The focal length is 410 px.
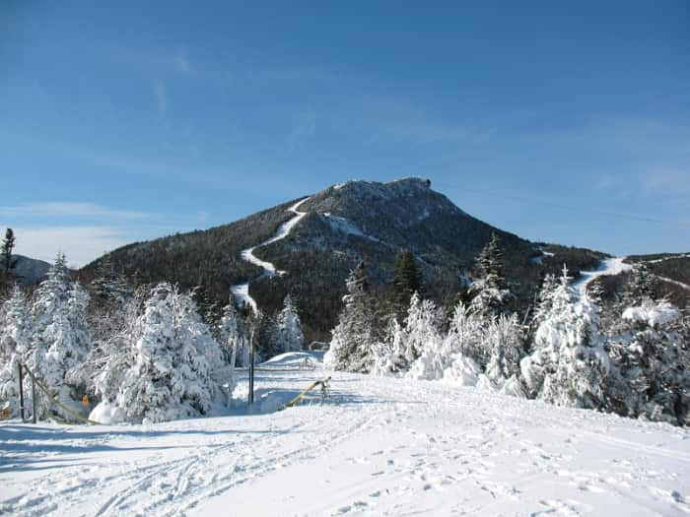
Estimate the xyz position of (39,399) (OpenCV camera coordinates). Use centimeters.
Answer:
(-1473, 680, 2000)

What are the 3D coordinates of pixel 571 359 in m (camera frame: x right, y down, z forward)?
(8.51, 3.82, 15.58)

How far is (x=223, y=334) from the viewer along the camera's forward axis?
51.8 metres

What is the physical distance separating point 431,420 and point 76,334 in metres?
19.1

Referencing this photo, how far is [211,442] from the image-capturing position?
9.52 metres

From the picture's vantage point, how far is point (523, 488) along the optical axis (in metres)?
5.98

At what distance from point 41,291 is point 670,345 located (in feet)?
99.7

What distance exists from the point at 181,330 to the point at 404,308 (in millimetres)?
20326

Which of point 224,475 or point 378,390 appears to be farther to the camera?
point 378,390

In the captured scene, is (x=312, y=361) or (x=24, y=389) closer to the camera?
(x=24, y=389)

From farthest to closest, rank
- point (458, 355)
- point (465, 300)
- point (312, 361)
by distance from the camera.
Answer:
point (312, 361) > point (465, 300) > point (458, 355)

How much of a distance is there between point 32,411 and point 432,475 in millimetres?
21581

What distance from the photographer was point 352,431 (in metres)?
10.3

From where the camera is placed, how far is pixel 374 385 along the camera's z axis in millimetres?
20391

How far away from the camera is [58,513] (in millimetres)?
5656

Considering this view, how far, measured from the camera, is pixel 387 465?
734 cm

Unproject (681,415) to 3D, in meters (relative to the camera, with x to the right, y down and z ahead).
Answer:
(13.74, 6.40, 16.91)

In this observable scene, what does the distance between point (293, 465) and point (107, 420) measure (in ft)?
35.4

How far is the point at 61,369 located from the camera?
2047 centimetres

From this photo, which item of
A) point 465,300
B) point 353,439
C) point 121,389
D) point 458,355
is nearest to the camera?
point 353,439

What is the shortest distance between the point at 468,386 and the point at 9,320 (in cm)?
2417

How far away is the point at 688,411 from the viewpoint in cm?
1677
